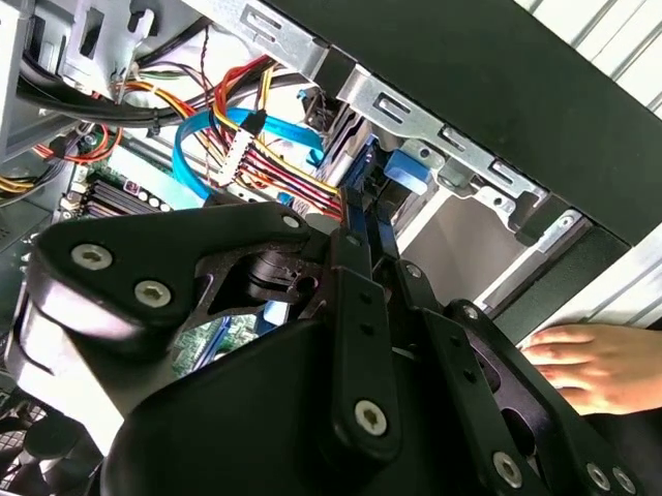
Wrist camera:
From the lens, the blue carrier at pixel (407, 171) is about 14.8 cm away.
The depth of the point at (311, 235) is 11.9 cm.
The camera is separated from the point at (77, 146) by 28.9 cm.
In the comparison between the point at (641, 364) and the point at (186, 269), the closer to the camera is the point at (186, 269).
In this image, the depth of the point at (39, 198) is roughly 33.1 cm.
Looking at the point at (192, 31) and the point at (488, 233), what sits nearer the lens is the point at (488, 233).
